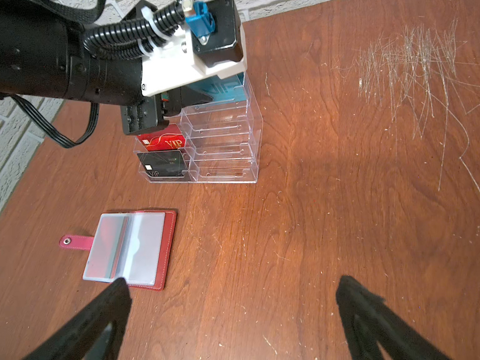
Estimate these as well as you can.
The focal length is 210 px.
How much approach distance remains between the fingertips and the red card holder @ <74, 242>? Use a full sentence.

In the gripper's forward direction, the gap from the tips to the red card holder @ <74, 242> measures 21.3 centimetres.

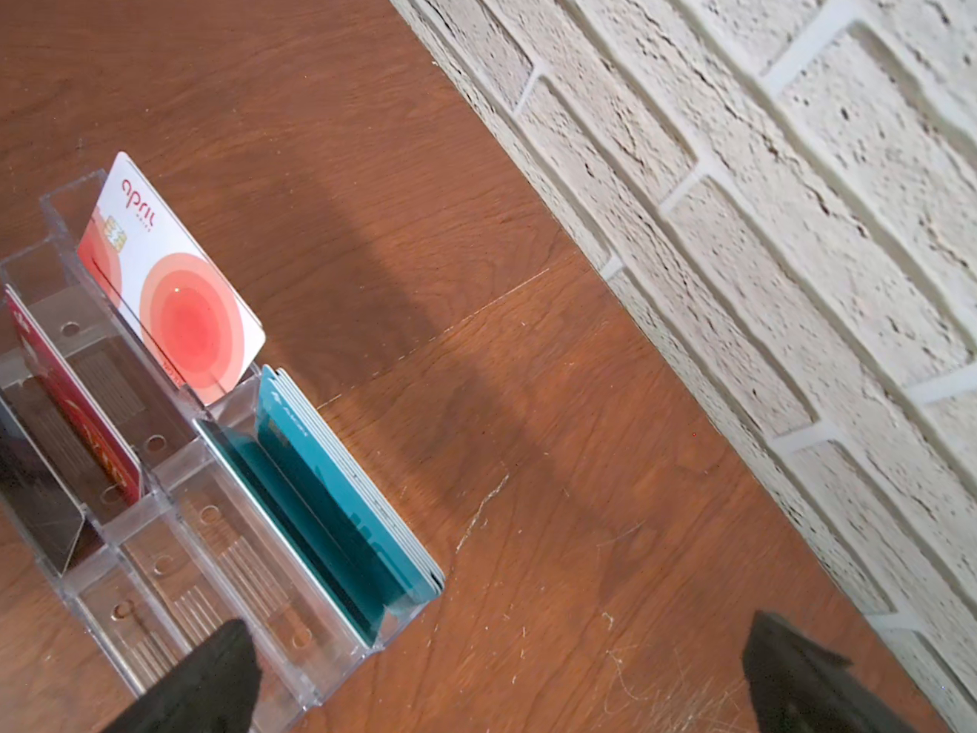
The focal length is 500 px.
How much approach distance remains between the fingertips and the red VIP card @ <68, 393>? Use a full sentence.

In the gripper's forward direction, the gap from the tips to the red VIP card @ <68, 393> measures 11.1 centimetres.

